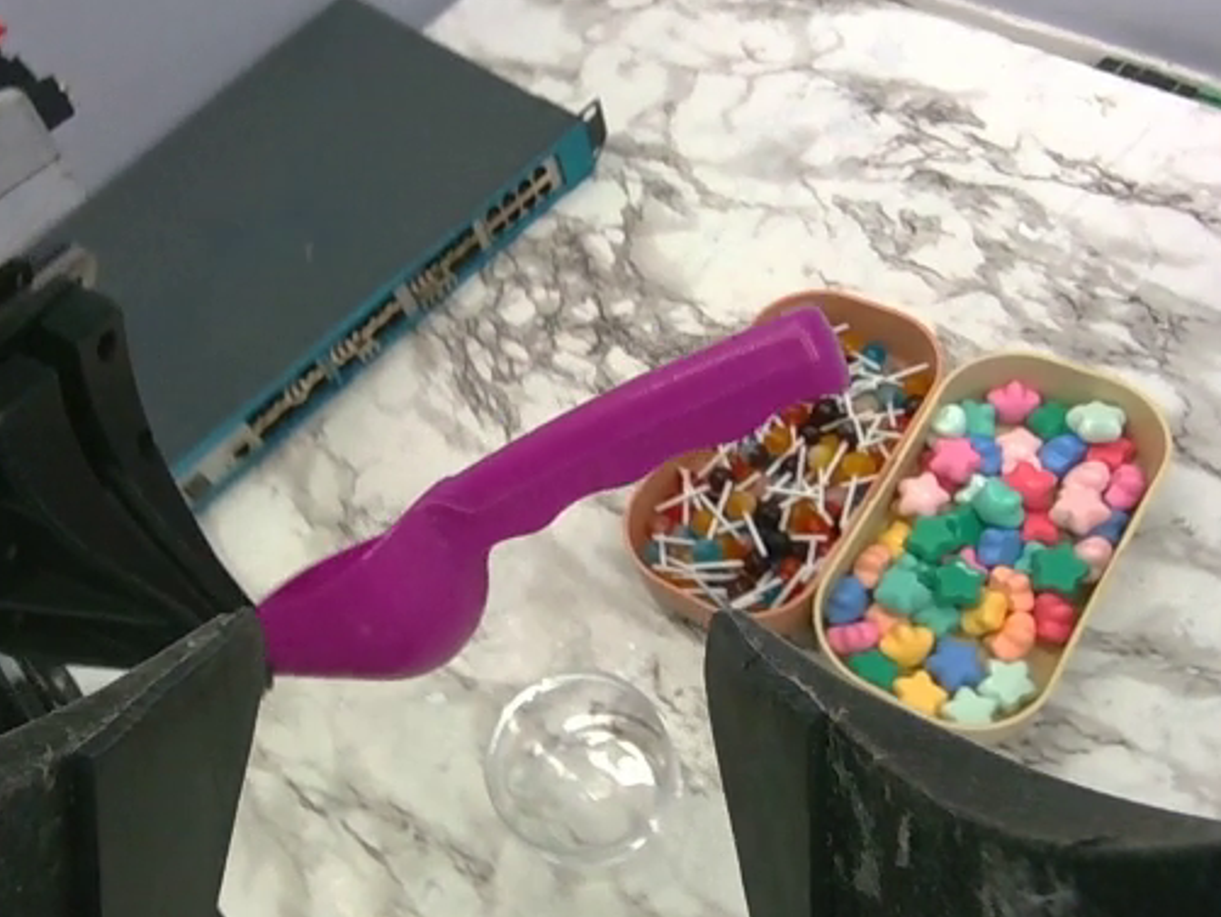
How wide is the jar from the gripper's point of view?
A) 0.051 m B) 0.167 m C) 0.302 m D) 0.093 m
D)
Estimate, in the real 3D scene, the distance from the candies located at column 996, row 563 to the jar located at column 582, row 769.
A) 0.217 m B) 0.059 m C) 0.140 m D) 0.091 m
A)
distance from camera to the candies?
A) 1.416 m B) 0.243 m C) 0.787 m D) 0.437 m
D)
The jar is how far from the camera?
A) 0.468 m B) 0.097 m C) 0.213 m
A)
